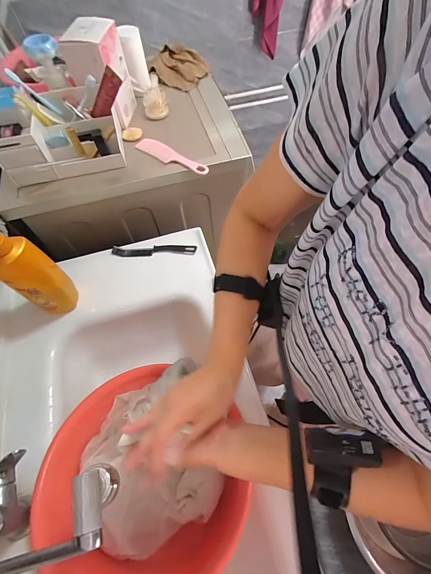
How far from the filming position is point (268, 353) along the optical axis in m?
0.58

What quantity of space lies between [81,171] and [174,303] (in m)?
0.37

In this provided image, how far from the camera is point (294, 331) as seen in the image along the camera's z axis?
33.4 cm

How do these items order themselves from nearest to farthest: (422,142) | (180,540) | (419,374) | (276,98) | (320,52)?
(422,142), (419,374), (320,52), (180,540), (276,98)

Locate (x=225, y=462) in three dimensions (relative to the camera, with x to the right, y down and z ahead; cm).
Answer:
(1.2, 19.5, 30.3)

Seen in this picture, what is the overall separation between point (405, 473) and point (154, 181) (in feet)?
2.26

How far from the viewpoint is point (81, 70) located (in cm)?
70.1

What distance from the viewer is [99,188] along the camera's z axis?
0.67 m

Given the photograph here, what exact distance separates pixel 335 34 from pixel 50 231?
2.311ft

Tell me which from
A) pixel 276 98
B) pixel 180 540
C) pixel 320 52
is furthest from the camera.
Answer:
pixel 276 98

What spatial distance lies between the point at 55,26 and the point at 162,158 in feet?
4.17

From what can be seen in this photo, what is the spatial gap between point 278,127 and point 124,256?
203.5cm

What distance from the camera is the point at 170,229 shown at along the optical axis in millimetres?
837

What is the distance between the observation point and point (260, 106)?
80.75 inches

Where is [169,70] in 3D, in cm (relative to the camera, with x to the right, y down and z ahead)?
(-13.3, -63.5, 85.9)

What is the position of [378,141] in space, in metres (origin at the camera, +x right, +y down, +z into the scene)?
(0.109, -0.096, 0.188)

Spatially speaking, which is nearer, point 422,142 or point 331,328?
point 422,142

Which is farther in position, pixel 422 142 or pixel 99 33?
pixel 99 33

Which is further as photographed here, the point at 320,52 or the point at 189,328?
the point at 189,328

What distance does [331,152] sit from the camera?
24.0 cm

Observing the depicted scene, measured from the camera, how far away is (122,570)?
437 mm

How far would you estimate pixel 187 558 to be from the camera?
421 millimetres

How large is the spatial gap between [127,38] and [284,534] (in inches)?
45.96
